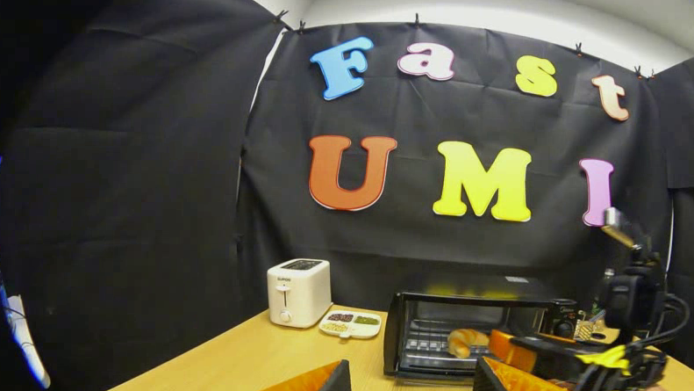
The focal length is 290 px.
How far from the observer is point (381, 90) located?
0.969m

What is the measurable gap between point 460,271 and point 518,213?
0.283 meters

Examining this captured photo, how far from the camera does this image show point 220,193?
870mm

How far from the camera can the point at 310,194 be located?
0.940 m

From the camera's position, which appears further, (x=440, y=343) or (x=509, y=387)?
(x=440, y=343)

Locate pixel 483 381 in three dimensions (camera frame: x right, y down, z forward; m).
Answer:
(0.063, 0.104, 0.097)

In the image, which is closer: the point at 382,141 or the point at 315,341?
the point at 315,341

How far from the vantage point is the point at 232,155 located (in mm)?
910

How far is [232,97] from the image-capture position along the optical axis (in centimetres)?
88.0

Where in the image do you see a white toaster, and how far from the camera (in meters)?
(299, 291), 0.573 meters

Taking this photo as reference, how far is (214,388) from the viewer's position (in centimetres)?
30.4

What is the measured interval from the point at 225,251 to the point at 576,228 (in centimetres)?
118.0

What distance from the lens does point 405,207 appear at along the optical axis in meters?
0.855

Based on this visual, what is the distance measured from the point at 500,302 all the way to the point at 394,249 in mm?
511

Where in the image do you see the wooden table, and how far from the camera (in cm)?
(238,365), 39.0 cm

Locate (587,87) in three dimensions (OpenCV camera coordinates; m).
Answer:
(0.936, -0.600, 0.780)

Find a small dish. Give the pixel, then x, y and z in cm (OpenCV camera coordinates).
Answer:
[352, 324], at (0.0, 33.1, 58.0)

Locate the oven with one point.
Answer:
(466,334)

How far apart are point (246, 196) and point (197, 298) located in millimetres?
418

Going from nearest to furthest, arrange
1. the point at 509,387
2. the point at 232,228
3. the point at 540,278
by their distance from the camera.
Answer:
the point at 509,387 < the point at 540,278 < the point at 232,228

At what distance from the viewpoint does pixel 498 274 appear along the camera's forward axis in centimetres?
73.0
